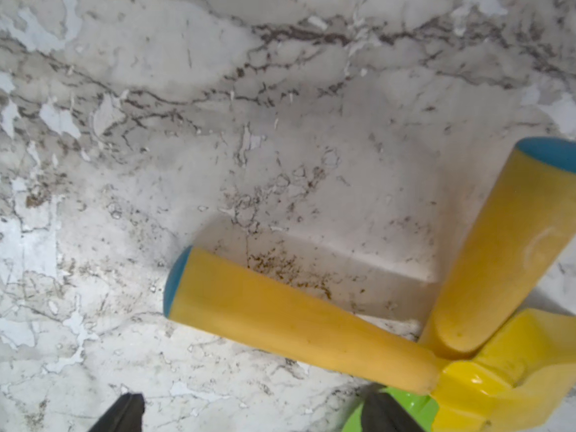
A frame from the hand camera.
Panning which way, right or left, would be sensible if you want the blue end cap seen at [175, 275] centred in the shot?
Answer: left
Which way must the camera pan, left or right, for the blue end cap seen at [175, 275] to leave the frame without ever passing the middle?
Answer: right
